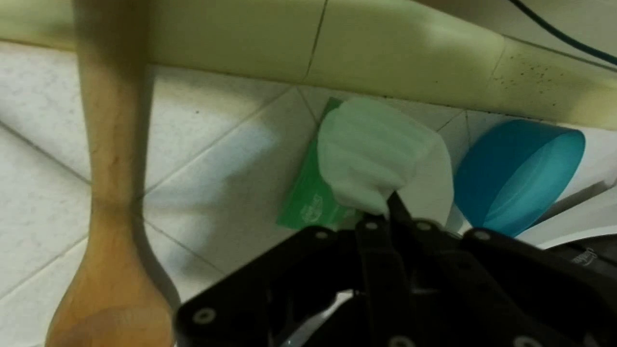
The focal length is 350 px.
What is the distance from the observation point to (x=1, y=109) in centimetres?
12.4

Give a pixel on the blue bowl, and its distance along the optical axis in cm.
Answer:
[499, 158], 28.1 cm

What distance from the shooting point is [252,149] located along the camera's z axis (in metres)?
0.190

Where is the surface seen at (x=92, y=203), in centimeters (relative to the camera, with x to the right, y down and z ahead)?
(-9.9, 1.3, 15.9)

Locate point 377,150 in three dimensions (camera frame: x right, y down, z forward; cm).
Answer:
(2.9, -1.1, 15.5)

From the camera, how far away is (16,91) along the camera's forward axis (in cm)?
12.3

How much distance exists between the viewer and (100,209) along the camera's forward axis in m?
0.160

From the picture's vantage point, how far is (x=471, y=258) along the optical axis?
0.101 meters

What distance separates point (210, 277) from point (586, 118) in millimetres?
404

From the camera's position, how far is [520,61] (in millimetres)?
260

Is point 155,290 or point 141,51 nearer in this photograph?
point 141,51

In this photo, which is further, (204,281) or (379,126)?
(204,281)

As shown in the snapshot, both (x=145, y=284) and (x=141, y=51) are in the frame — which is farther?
(x=145, y=284)

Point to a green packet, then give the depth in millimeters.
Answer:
[308,202], 215 millimeters

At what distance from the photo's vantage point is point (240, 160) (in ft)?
0.622

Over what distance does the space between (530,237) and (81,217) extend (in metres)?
0.456

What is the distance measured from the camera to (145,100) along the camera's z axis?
148mm

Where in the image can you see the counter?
[231, 158]

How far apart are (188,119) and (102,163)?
4.0 centimetres
